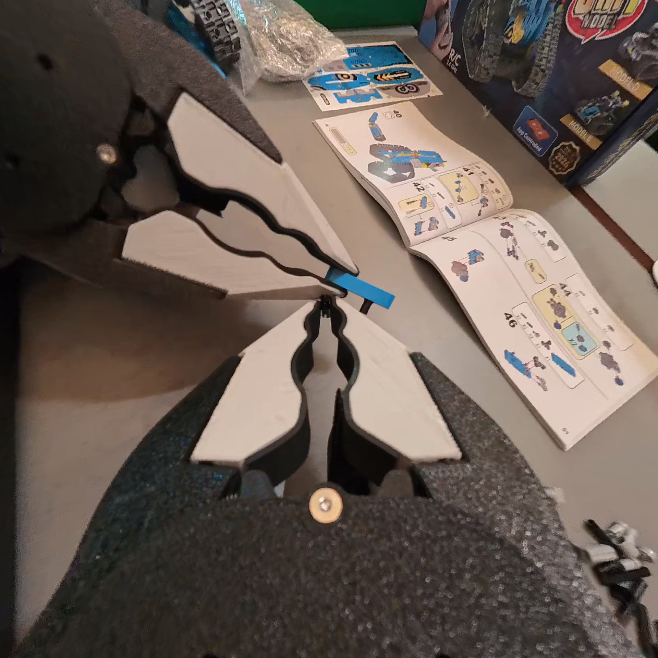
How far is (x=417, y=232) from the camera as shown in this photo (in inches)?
9.43

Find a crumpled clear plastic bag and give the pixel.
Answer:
[284, 35]

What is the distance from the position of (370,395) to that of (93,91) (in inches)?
5.03

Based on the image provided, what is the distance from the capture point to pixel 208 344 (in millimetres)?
188

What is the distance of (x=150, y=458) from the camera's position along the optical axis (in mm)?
63

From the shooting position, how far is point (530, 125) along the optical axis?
12.15 inches

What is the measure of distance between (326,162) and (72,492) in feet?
1.030

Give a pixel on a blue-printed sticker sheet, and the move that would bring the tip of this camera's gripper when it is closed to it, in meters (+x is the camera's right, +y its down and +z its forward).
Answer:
[370, 74], offset (0.054, -0.307, 0.198)

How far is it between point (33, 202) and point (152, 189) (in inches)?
1.59

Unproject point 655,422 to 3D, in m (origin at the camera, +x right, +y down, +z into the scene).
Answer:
(0.237, 0.068, 0.201)

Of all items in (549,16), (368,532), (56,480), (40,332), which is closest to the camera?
(368,532)

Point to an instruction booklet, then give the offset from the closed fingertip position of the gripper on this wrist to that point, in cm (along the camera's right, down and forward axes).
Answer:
(498, 267), offset (14.1, -3.6, 7.5)

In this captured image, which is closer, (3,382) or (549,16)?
(3,382)

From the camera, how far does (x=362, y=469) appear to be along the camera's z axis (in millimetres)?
74

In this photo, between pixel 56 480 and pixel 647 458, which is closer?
pixel 56 480

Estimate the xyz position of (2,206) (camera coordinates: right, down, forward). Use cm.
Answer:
(-10.3, -3.9, 8.7)

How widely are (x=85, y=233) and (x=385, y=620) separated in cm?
13.7

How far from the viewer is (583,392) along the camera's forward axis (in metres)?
0.201

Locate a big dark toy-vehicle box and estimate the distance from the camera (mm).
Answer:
(569, 71), 261 mm

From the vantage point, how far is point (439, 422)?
72 millimetres

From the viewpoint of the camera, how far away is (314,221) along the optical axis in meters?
0.128
